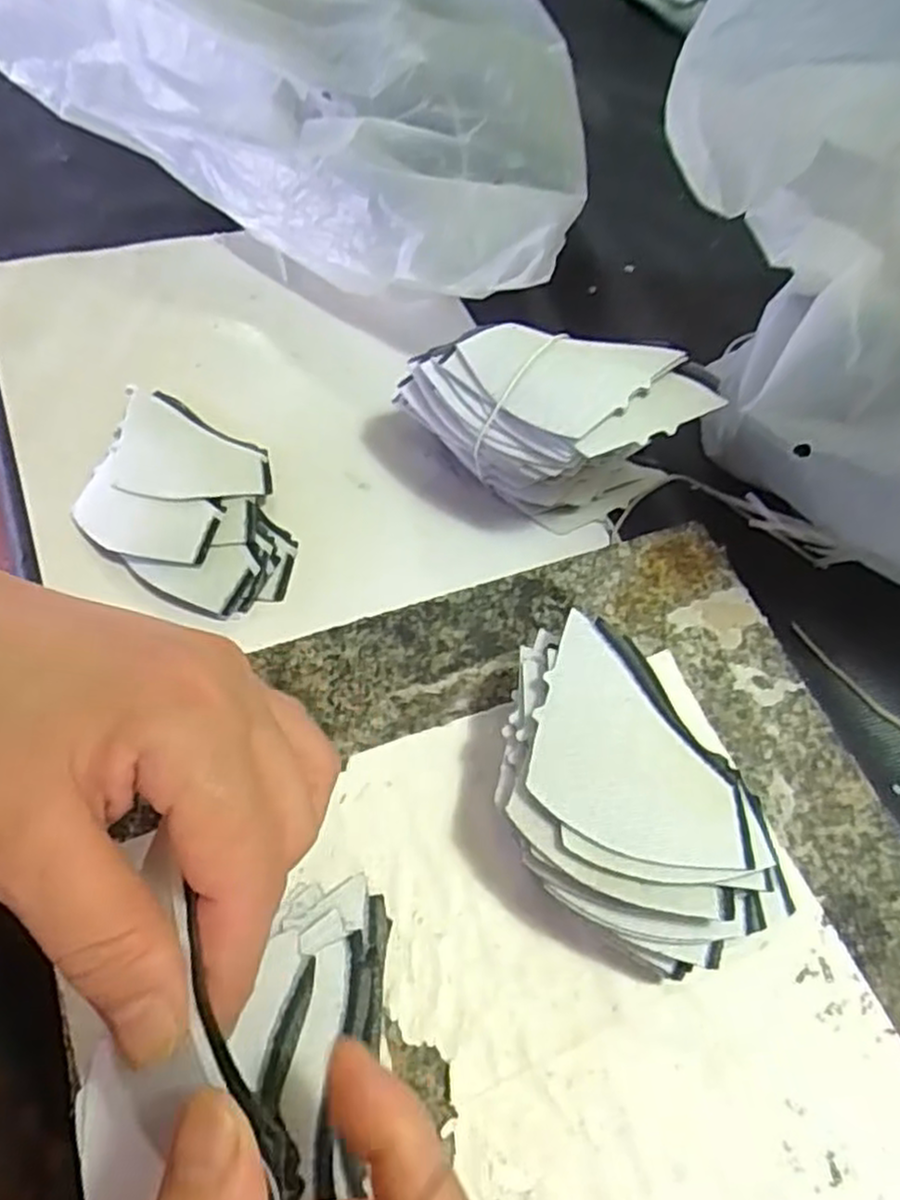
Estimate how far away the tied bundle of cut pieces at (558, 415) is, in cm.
34.5
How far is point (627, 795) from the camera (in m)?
0.230
